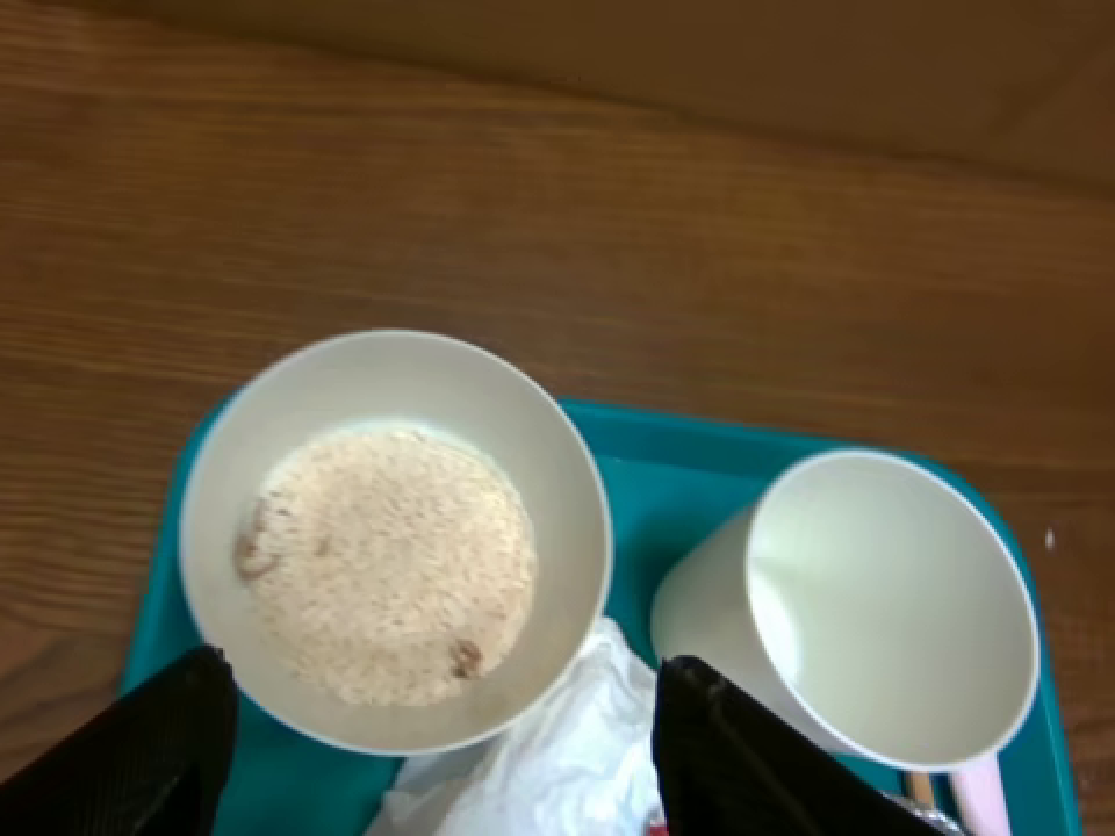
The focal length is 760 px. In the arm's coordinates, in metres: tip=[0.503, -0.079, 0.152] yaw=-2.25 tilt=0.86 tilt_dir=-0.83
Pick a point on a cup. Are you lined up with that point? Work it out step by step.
Cup: at (846, 600)
Going straight down, the gripper lands at: (368, 711)
Error right in the image ≈ 0.142 m
Error up in the image ≈ 0.031 m
Image right, in the arm's axes = (cos(yaw), sin(yaw)) = (cos(-2.25), sin(-2.25)) = (-0.628, -0.778)
Image up, in the arm's axes = (-sin(yaw), cos(yaw)) = (0.778, -0.628)
Move = error right × image right + error up × image up = 0.142 × (-0.628, -0.778) + 0.031 × (0.778, -0.628) = (-0.065, -0.130) m
New position = tip + move = (0.503, -0.079) + (-0.065, -0.130) = (0.438, -0.209) m
Distance to move = √((-0.065)² + (-0.130)²) = 0.145 m
Lined up (within 0.02 m)? 0.145 ≥ 0.02, so no
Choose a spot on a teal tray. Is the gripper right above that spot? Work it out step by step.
Teal tray: at (686, 467)
Going straight down, the gripper lands at: (368, 711)
Error right in the image ≈ 0.117 m
Error up in the image ≈ 0.087 m
Image right, in the arm's axes = (cos(yaw), sin(yaw)) = (cos(-2.25), sin(-2.25)) = (-0.628, -0.778)
Image up, in the arm's axes = (-sin(yaw), cos(yaw)) = (0.778, -0.628)
Move = error right × image right + error up × image up = 0.117 × (-0.628, -0.778) + 0.087 × (0.778, -0.628) = (-0.006, -0.146) m
New position = tip + move = (0.503, -0.079) + (-0.006, -0.146) = (0.497, -0.225) m
Distance to move = √((-0.006)² + (-0.146)²) = 0.146 m
Lined up (within 0.02 m)? 0.146 ≥ 0.02, so no
